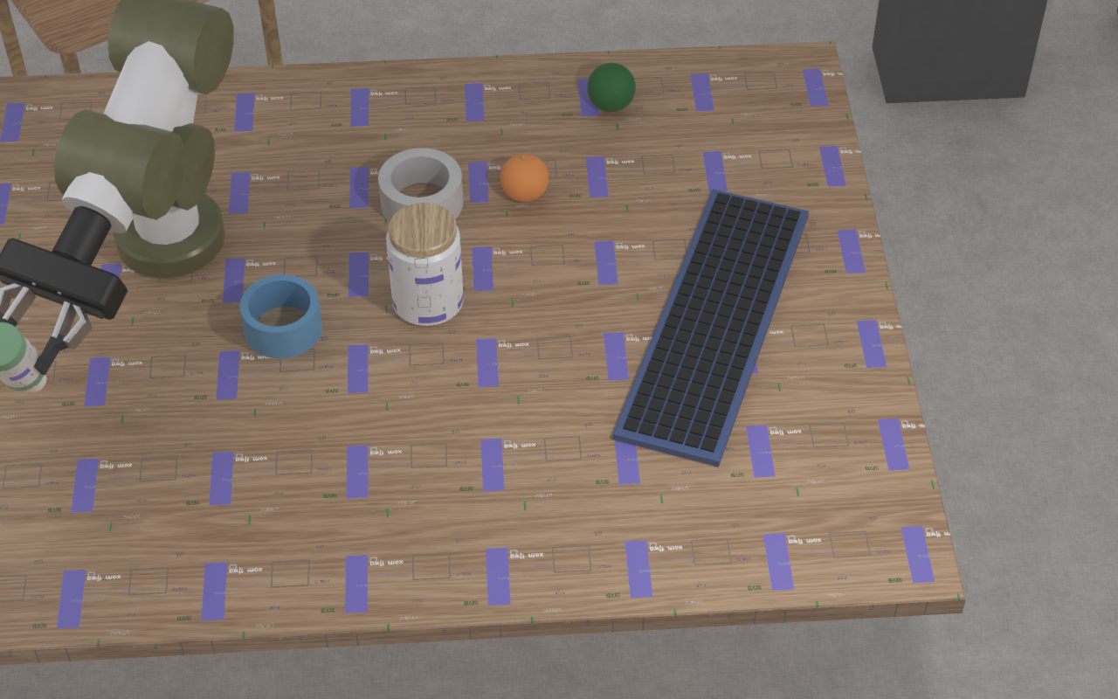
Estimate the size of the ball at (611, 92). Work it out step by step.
True size ≈ 6.4 cm
Edges: (611, 63), (611, 111)
Apparent size = 111 - 63 = 48 px
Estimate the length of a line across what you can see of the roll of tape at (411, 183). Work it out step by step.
True size ≈ 10.6 cm
Edges: (379, 185), (461, 182)
Apparent size = √((461 - 379)² + (185 - 182)²) = 82 px
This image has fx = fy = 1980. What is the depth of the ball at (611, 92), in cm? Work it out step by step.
Depth = focal length · true size / apparent size = 1980 · 6.4 / 48 = 264.0 cm
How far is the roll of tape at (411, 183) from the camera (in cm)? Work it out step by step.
Depth = focal length · true size / apparent size = 1980 · 10.6 / 82 = 256.0 cm
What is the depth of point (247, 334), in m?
2.42
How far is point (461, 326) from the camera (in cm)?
246.2
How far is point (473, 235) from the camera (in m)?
2.56
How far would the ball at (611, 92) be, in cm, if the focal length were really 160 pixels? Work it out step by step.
Depth = focal length · true size / apparent size = 160 · 6.4 / 48 = 21.3 cm
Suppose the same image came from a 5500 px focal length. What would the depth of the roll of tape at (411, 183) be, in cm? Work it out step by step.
Depth = focal length · true size / apparent size = 5500 · 10.6 / 82 = 711.0 cm
